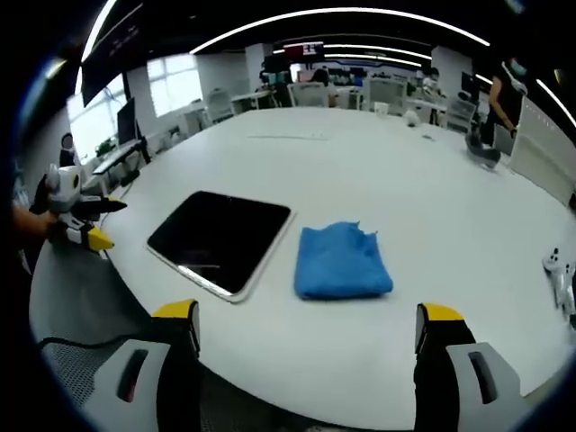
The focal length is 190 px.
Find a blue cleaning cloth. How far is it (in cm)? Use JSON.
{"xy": [338, 265], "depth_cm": 19.0}
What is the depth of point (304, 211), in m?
0.29
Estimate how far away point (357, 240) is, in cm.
21.6
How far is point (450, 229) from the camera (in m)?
0.23
